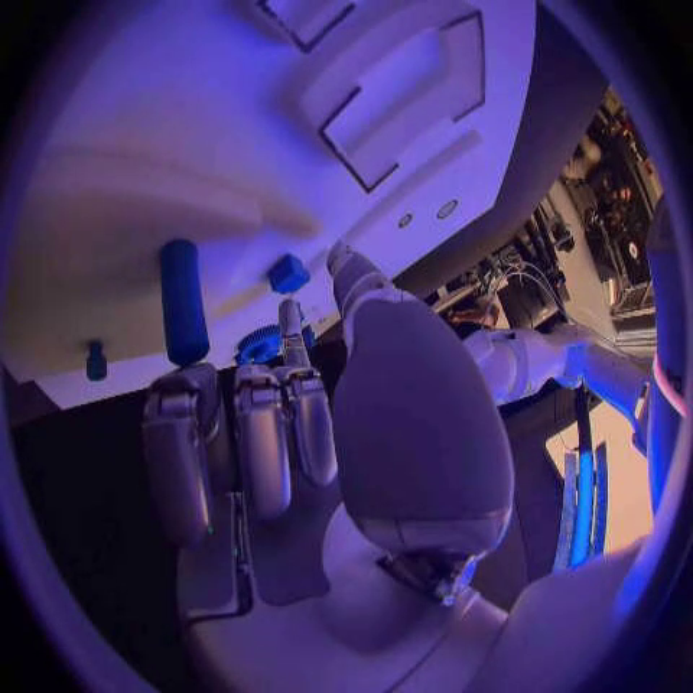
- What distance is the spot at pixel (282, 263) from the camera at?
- Approx. 12.8 cm.
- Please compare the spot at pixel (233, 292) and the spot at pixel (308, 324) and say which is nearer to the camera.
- The spot at pixel (233, 292).
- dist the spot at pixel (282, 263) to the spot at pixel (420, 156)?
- Approx. 10.9 cm.
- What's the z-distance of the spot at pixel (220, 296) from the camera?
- Approx. 11.8 cm.
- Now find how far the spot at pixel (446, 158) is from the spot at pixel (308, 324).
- Approx. 22.6 cm.
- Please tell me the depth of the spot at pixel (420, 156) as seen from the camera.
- Approx. 9.5 cm.
